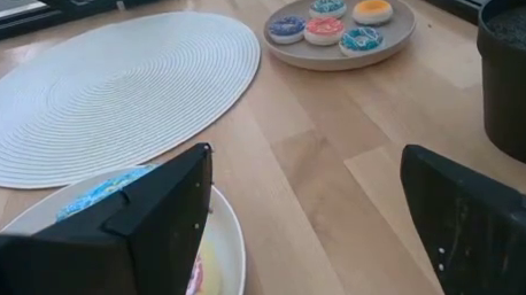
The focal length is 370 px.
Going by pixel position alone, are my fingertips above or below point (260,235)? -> In the photo, the fingertips are above point (260,235).
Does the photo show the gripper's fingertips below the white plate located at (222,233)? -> No.
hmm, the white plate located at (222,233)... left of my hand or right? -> I'm going with left.
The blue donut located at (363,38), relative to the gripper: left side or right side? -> Confirmed: right.
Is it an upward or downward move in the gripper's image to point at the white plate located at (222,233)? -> Down.
